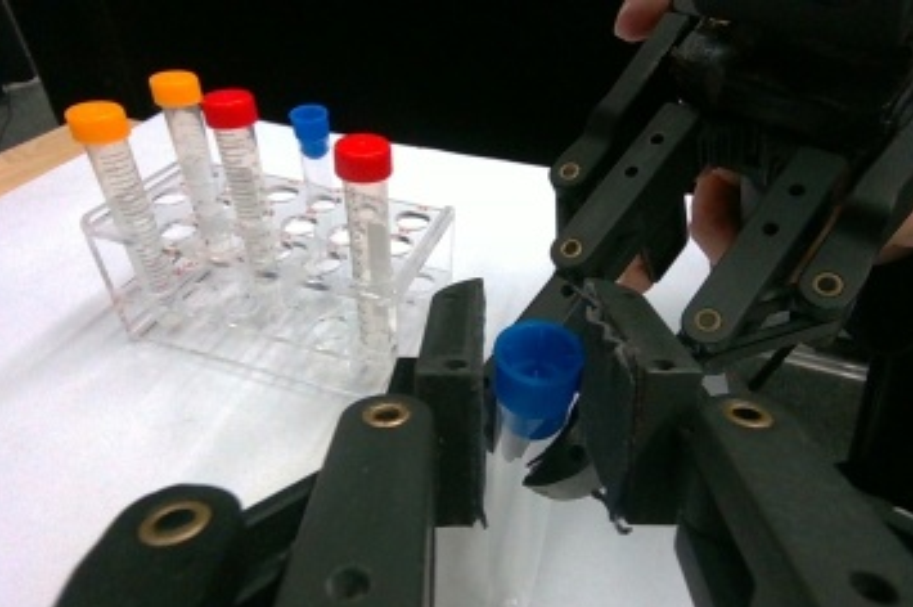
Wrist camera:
In the camera image, which way should you move to go from the blue-capped tube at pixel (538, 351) toward the red screw cap at pixel (361, 147), left or right?
left
To give the red screw cap at pixel (361, 147) more sideways clearance from the blue-capped tube, which way should the red screw cap at pixel (361, 147) be slid in the image, left or right?
left
By the rule that equal-sized things look smaller with distance, which of two equal-sized objects at these positions would seem smallest, the blue-capped tube or the red screw cap at pixel (361, 147)?
the red screw cap
If the camera may only move in a straight line, which of the blue-capped tube or the red screw cap at pixel (361, 147) is the longer trip to bump?
the red screw cap
Discarding the one that sits lower in the picture, which of the red screw cap at pixel (361, 147) or the blue-capped tube is kept?
the red screw cap
